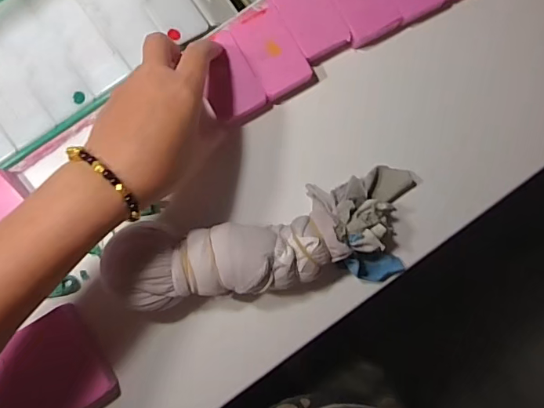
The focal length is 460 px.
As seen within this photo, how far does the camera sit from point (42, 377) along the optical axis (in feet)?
1.203

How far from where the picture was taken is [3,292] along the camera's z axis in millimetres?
250

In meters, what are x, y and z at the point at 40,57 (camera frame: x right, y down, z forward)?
(-0.192, -0.121, 0.386)

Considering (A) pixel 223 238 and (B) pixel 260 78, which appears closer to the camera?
(A) pixel 223 238

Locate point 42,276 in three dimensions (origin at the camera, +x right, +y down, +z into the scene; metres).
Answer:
(-0.130, 0.041, 0.262)

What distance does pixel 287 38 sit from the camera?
383 millimetres

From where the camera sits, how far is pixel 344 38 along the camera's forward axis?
0.387 m

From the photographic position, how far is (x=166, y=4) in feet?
1.295

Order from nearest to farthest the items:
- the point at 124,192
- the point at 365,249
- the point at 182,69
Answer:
the point at 124,192 → the point at 182,69 → the point at 365,249

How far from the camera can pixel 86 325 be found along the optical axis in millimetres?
379

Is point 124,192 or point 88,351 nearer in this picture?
point 124,192

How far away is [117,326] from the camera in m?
0.385

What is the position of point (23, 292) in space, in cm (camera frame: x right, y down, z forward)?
(-13.7, 4.9, 25.6)

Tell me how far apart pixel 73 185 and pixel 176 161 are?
0.219ft

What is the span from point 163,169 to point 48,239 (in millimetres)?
79

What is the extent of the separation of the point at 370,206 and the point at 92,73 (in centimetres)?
25.2

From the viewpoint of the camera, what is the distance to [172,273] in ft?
1.096

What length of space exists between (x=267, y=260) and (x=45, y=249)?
145mm

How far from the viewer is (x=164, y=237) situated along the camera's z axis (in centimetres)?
34.2

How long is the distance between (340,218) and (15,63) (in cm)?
29.5

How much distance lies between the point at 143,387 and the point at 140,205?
17.8 cm

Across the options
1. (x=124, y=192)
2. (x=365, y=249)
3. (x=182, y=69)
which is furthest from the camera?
(x=365, y=249)

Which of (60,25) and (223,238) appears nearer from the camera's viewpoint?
(223,238)
